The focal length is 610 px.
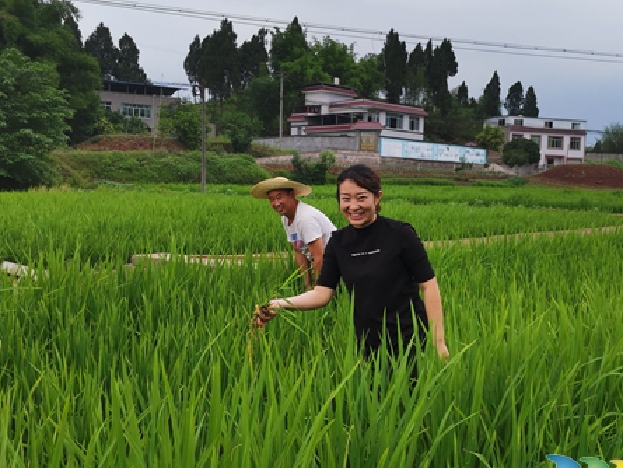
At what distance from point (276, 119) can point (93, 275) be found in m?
41.8

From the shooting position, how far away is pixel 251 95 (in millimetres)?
43915

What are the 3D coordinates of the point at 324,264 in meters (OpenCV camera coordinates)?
(0.04, 0.10, 2.01)

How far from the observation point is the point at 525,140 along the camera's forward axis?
122ft

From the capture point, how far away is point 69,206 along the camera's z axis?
7.49 meters

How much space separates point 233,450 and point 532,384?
0.72m

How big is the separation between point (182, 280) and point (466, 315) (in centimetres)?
147

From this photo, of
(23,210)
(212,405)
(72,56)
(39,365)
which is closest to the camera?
(212,405)

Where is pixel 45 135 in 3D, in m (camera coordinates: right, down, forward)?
(-6.66, -2.49, 15.75)

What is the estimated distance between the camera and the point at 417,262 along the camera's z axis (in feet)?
5.98

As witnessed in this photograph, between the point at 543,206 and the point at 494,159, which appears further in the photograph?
the point at 494,159

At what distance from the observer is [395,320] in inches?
73.6

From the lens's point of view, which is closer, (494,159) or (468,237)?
(468,237)

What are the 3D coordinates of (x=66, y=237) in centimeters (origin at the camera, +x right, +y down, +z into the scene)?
(-184, 2, 475)

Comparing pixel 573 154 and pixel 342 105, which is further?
pixel 573 154

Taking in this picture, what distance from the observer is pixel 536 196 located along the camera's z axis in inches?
676

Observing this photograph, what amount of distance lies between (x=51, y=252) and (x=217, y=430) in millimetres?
2240

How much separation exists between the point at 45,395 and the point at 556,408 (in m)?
1.15

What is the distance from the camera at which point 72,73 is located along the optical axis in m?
30.9

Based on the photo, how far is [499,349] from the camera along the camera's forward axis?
5.24ft

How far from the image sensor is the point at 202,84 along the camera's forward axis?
55.8 ft

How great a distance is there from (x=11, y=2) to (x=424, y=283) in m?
31.7

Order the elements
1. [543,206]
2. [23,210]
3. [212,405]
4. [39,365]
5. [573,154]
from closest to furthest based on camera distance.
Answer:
1. [212,405]
2. [39,365]
3. [23,210]
4. [543,206]
5. [573,154]
